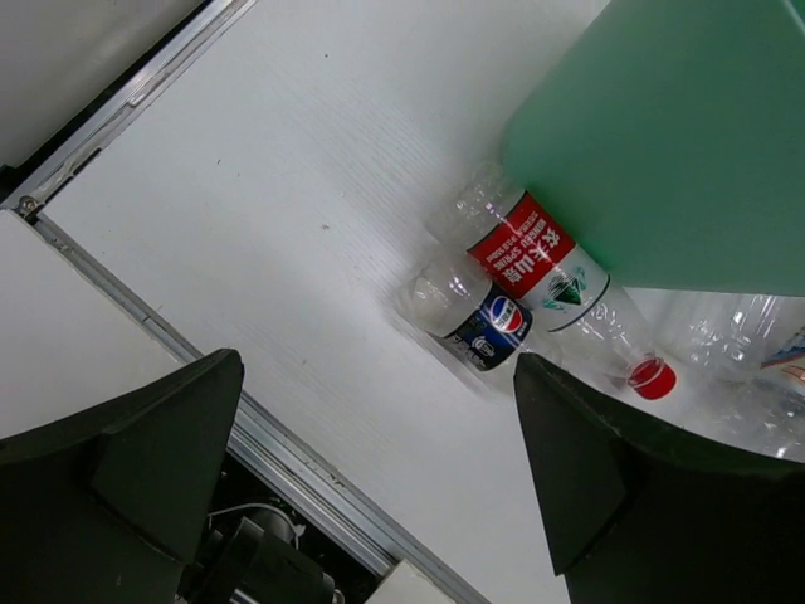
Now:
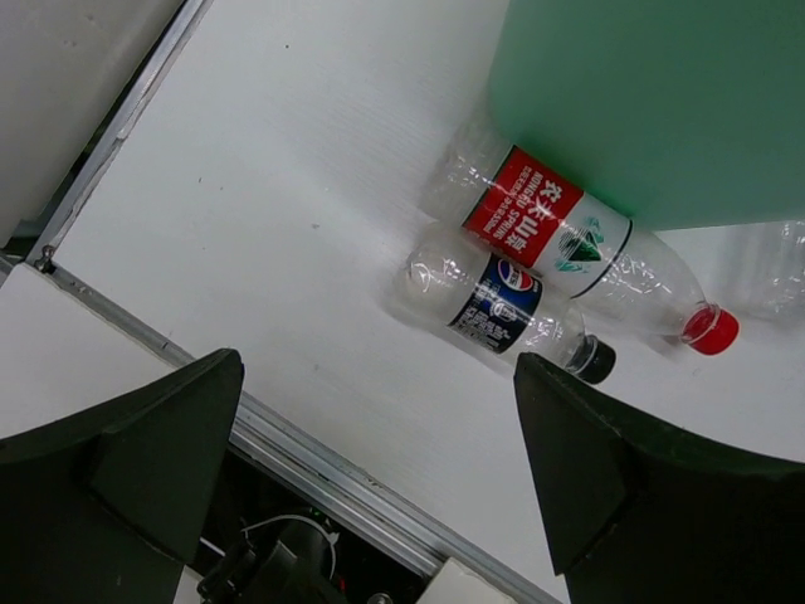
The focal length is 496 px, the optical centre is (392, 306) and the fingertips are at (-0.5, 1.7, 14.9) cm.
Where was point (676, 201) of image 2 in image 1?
[653, 265]
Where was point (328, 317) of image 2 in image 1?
[324, 316]
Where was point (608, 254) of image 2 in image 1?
[587, 301]
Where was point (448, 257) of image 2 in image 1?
[454, 278]
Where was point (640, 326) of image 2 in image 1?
[600, 366]
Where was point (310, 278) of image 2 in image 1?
[312, 276]
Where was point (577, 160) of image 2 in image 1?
[576, 214]
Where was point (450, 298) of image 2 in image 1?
[450, 314]
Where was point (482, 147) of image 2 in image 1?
[500, 187]
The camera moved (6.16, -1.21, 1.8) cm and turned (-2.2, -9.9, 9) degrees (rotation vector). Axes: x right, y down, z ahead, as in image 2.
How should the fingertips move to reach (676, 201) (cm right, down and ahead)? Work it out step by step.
Match in image 1: (653, 265)
Lens distortion: small
Corrected for the turn = (653, 265) rotated by (2.2, 9.9, -9) degrees = (763, 187)
Disparity in x = 763 - 676 = 87 px
Pixels from centre = 763 - 392 = 371 px
Depth = (focal length * move right - pixels from centre * move ahead) / disparity = (496 * 6.16 - 371 * 1.8) / 87 = (3055.36 - 667.8) / 87 = 2387.56 / 87 = 27.4 cm
Right of the camera ~ 15.8 cm
Down from the camera ~ -5.9 cm
Offset = (right, down, depth) - fingertips = (15.8, -5.9, 27.4) - (-0.5, 1.7, 14.9) = (16.3, -7.6, 12.5) cm
Is that point where the fingertips would close? no
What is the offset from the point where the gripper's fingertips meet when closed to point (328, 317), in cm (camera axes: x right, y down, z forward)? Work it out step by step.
Match in image 1: (324, 316)
Lens distortion: small
Corrected for the turn = (324, 316) rotated by (2.2, 9.9, -9) degrees = (411, 301)
Disparity in x = 411 - 328 = 83 px
Pixels from centre = 411 - 392 = 19 px
Depth = (focal length * move right - pixels from centre * move ahead) / disparity = (496 * 6.16 - 19 * 1.8) / 83 = (3055.36 - 34.2) / 83 = 3021.16 / 83 = 36.4 cm
Right of the camera = (x - centre x) * depth / focal length = (328 - 392) * 36.4 / 496 = -4.7 cm
Down from the camera = (y - centre y) * depth / focal length = (317 - 306) * 36.4 / 496 = 0.8 cm
Offset = (right, down, depth) - fingertips = (-4.7, 0.8, 36.4) - (-0.5, 1.7, 14.9) = (-4.2, -0.9, 21.5) cm
Is that point where the fingertips would close? no
